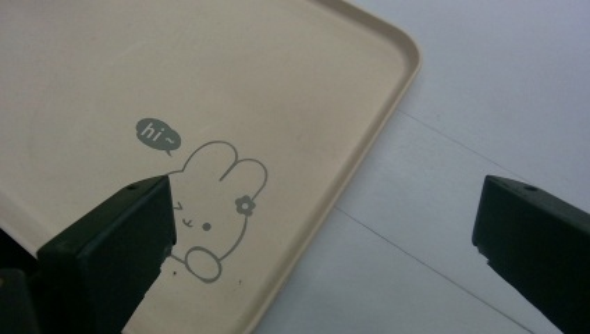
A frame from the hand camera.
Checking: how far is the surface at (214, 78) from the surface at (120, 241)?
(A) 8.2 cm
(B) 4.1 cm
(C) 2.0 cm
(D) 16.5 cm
D
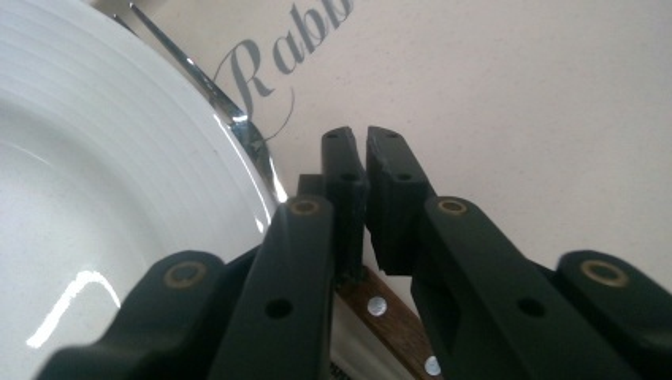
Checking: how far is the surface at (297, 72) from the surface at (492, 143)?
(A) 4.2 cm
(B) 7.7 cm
B
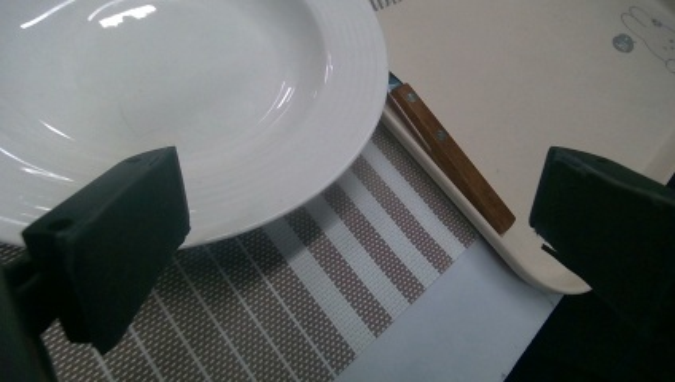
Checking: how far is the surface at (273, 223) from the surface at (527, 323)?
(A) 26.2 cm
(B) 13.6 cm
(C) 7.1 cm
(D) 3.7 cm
B
